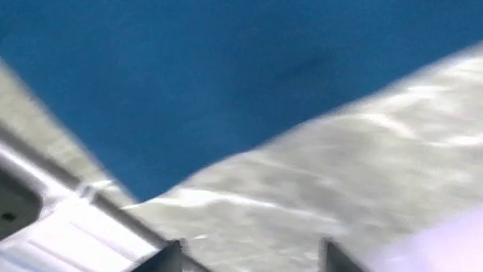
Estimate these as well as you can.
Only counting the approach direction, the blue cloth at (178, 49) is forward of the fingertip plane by 6 cm.
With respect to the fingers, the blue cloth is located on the left.
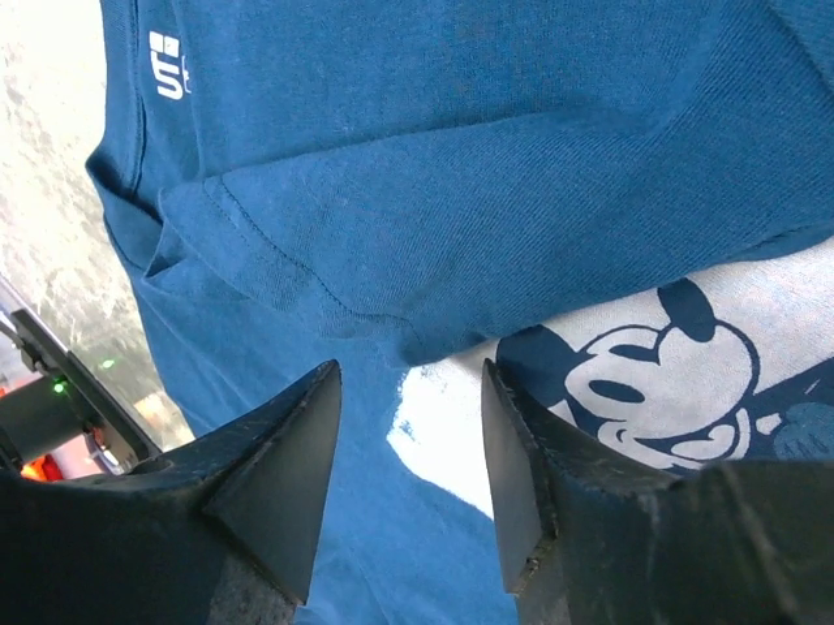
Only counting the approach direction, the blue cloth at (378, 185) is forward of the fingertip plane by 2 cm.
